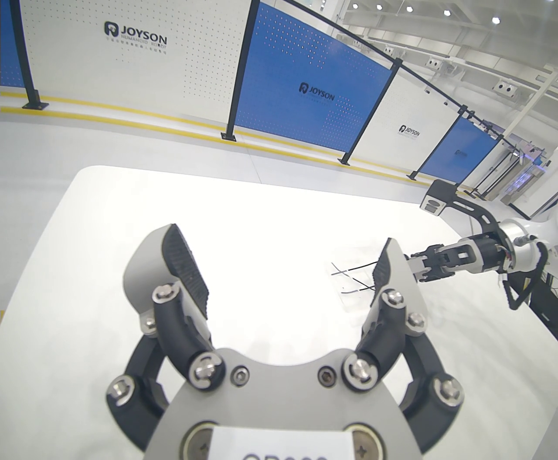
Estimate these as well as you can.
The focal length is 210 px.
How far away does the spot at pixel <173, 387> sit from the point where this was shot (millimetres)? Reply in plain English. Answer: The spot at pixel <173, 387> lies at roughly 177 mm from the camera.
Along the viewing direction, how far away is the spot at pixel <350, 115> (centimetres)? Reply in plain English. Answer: The spot at pixel <350, 115> sits 223.0 cm from the camera.
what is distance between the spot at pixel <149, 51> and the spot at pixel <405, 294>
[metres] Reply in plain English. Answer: The spot at pixel <149, 51> and the spot at pixel <405, 294> sit about 2.091 m from each other.
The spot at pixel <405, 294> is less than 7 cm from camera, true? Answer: no
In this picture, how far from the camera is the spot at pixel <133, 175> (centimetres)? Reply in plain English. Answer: The spot at pixel <133, 175> has a depth from the camera of 36.1 cm.
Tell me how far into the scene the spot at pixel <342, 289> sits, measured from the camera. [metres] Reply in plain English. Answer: The spot at pixel <342, 289> appears at a camera distance of 0.337 m.
